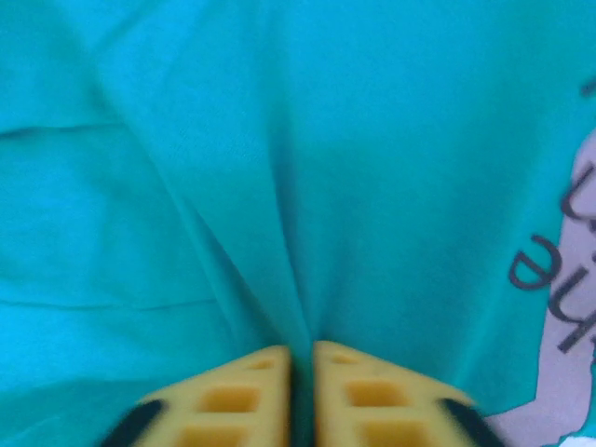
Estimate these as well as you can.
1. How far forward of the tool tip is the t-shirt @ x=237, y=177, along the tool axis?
Approx. 1.8 cm.
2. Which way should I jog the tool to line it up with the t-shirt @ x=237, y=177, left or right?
Left.
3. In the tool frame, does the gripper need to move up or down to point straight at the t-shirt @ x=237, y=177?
Up.
